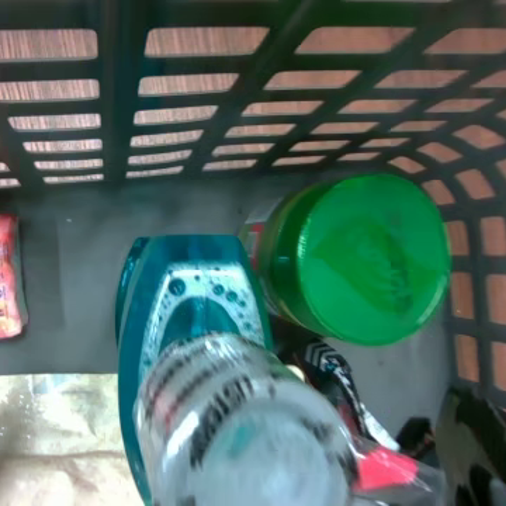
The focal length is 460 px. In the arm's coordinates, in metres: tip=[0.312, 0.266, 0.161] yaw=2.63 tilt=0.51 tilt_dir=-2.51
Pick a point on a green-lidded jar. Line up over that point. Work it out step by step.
Green-lidded jar: at (346, 245)
Where the gripper would land: (206, 415)
Offset right in the image: about 0.066 m
Offset up in the image: about 0.038 m
Image right, in the arm's axes = (cos(yaw), sin(yaw)) = (cos(2.63), sin(2.63)) = (-0.872, 0.490)
Image up, in the arm's axes = (-sin(yaw), cos(yaw)) = (-0.490, -0.872)
Move = offset right * image right + offset up * image up = 0.066 * (-0.872, 0.490) + 0.038 * (-0.490, -0.872) = (-0.076, -0.001) m
New position = tip + move = (0.312, 0.266) + (-0.076, -0.001) = (0.236, 0.265) m
Distance to move = sqrt((-0.076)^2 + (-0.001)^2) = 0.076 m
Lined up before moving (within 0.02 m)? 0.076 >= 0.02, so no
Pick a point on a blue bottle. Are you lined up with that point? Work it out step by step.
Blue bottle: at (190, 295)
Where the gripper would land: (206, 415)
Offset right in the image: about -0.002 m
Offset up in the image: about 0.024 m
Image right, in the arm's axes = (cos(yaw), sin(yaw)) = (cos(2.63), sin(2.63)) = (-0.872, 0.490)
Image up, in the arm's axes = (-sin(yaw), cos(yaw)) = (-0.490, -0.872)
Move = offset right * image right + offset up * image up = -0.002 * (-0.872, 0.490) + 0.024 * (-0.490, -0.872) = (-0.010, -0.022) m
New position = tip + move = (0.312, 0.266) + (-0.010, -0.022) = (0.302, 0.244) m
Distance to move = sqrt((-0.010)^2 + (-0.022)^2) = 0.024 m
Lined up (within 0.02 m)? 0.024 >= 0.02, so no
